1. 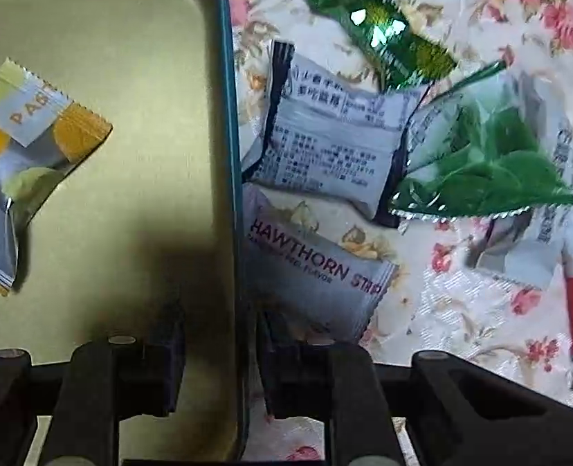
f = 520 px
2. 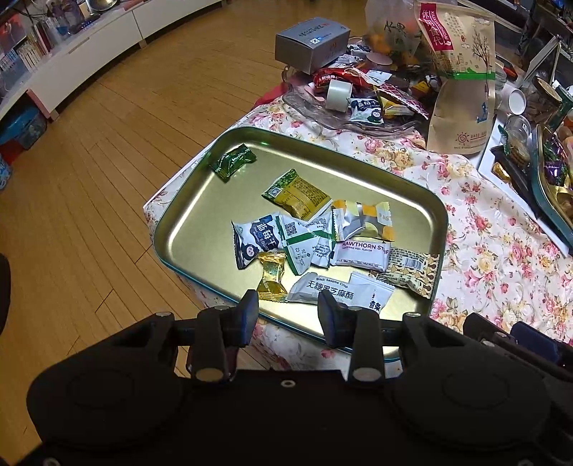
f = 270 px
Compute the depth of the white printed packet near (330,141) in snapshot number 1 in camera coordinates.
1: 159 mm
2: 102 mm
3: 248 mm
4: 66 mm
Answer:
1
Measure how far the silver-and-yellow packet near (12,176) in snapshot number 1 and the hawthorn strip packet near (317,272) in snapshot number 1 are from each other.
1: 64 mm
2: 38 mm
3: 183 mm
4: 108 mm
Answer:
4
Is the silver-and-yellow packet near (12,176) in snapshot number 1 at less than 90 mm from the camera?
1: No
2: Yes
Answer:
1
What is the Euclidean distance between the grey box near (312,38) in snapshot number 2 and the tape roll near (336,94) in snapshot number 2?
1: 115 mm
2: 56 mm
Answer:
1
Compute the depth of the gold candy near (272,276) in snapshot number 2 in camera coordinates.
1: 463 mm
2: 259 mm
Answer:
2
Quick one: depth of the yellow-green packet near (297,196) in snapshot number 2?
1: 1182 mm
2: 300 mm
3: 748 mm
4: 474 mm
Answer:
2
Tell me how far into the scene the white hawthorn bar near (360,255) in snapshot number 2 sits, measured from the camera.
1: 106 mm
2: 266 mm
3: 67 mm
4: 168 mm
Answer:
2
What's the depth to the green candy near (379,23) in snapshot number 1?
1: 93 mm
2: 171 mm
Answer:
2
